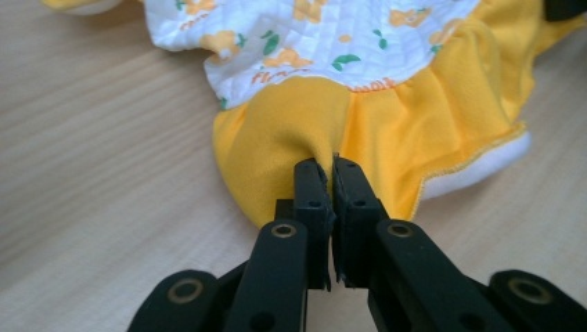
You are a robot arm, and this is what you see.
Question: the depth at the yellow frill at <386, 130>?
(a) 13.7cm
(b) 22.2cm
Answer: (a)

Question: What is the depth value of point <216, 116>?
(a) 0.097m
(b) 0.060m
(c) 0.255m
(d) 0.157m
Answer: (d)

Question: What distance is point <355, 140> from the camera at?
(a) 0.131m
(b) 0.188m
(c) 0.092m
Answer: (a)

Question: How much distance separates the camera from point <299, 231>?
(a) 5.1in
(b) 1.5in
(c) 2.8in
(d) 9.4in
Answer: (c)

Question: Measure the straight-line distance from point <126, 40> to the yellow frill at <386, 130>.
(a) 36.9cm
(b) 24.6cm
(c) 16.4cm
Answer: (c)

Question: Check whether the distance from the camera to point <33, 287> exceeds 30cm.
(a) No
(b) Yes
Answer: (a)

